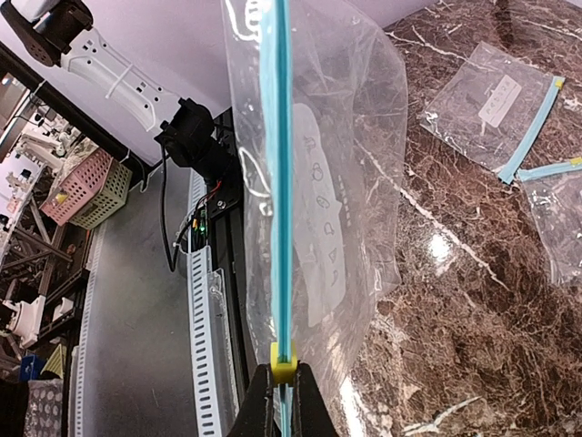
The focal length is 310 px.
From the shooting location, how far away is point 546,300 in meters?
0.20

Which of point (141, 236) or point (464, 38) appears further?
point (141, 236)

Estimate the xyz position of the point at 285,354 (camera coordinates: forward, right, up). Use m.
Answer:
(0.089, 0.001, -0.041)

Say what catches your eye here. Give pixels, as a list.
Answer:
- light-blue zipper (275, 182)

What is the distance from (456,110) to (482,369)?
297 mm

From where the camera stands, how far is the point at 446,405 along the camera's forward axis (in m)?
0.20

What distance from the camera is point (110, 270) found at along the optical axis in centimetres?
61.5

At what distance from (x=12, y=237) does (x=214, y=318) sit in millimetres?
3316

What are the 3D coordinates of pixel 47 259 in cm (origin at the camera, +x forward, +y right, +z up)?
(277.0, -260.9, -44.1)

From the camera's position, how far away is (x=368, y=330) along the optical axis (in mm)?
280

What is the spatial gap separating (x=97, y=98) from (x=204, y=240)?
432mm

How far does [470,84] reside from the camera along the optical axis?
332mm

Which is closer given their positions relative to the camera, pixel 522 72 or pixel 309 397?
pixel 309 397

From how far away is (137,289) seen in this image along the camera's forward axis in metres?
0.52

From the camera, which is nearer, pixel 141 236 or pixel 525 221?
pixel 525 221

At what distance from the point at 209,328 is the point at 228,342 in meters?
0.04

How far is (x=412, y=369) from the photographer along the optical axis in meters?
0.24

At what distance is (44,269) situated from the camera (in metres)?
2.67
